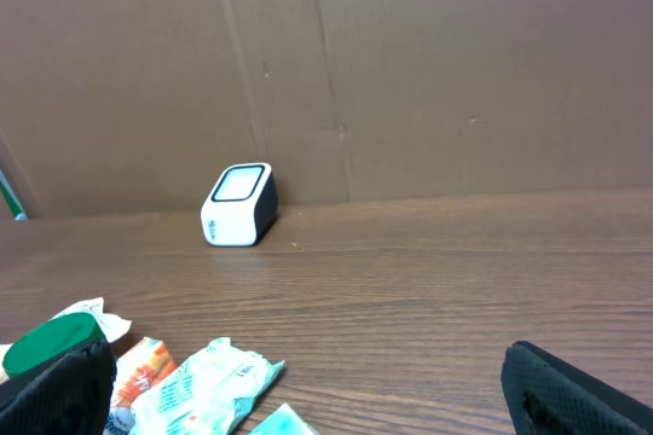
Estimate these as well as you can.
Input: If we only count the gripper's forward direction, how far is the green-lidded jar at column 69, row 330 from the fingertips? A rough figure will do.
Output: About 17 cm, forward only.
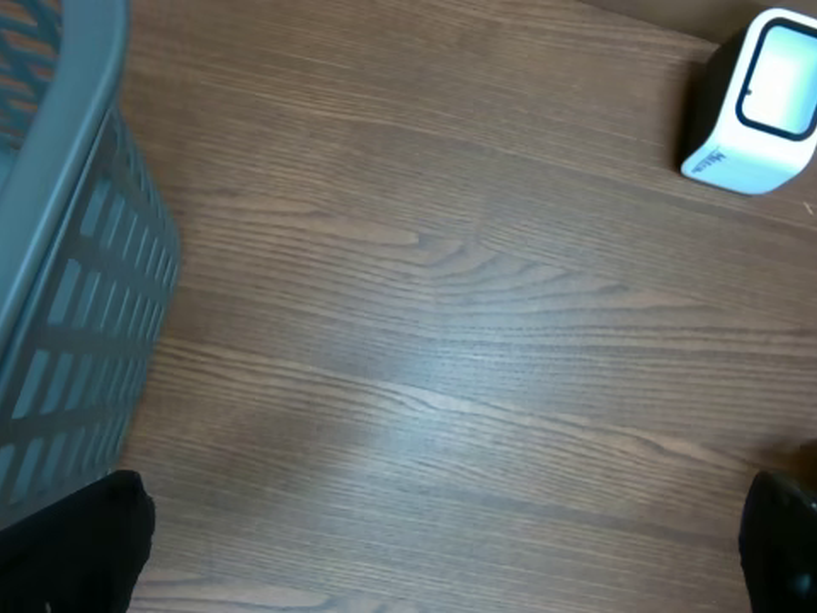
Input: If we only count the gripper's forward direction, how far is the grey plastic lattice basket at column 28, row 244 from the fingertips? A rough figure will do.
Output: About 8 cm, forward only.
